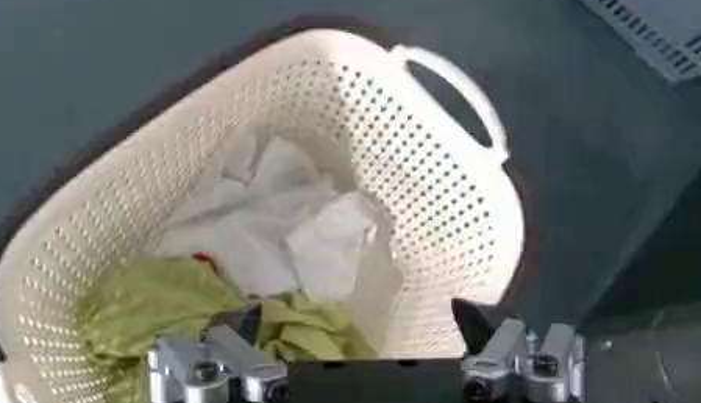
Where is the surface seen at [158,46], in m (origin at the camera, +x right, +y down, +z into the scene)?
(-0.248, -0.200, 0.655)

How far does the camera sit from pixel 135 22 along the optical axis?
25.94 inches

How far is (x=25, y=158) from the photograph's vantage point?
1.820ft

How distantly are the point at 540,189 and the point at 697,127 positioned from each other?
37.0cm

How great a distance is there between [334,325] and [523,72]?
0.542 metres

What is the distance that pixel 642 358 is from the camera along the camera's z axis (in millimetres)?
539

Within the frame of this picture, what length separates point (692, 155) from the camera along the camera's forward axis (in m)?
0.854

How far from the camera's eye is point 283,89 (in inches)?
20.41

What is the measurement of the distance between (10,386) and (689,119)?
3.306 ft

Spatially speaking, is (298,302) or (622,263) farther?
(622,263)

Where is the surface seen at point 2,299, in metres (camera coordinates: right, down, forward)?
(-0.226, 0.063, 0.328)

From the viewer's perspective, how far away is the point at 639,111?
86.1 cm

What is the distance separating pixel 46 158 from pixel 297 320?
1.112ft

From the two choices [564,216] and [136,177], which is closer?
[136,177]

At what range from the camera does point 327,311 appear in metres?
0.497

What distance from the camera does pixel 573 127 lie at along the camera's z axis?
0.805 m

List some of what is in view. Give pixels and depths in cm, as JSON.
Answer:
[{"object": "basket", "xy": [308, 58], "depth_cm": 48.9}]
